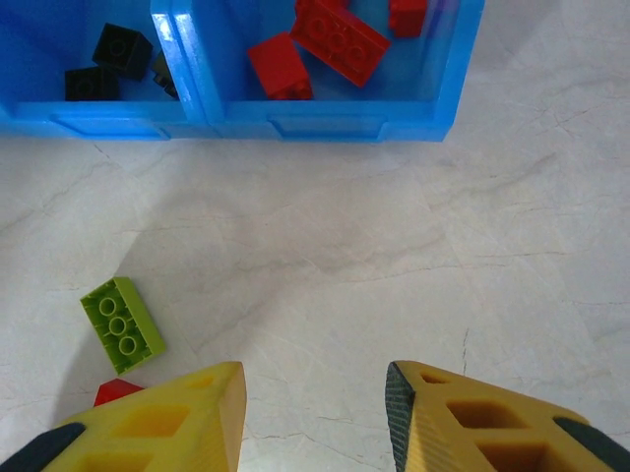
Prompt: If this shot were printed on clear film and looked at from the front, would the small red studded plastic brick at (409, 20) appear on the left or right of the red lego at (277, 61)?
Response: Right

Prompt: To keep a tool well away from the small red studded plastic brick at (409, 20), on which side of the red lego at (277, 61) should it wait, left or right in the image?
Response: Left

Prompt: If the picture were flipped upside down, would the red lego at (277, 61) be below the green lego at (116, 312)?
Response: Yes

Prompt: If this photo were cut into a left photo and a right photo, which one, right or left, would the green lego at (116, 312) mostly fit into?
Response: Left

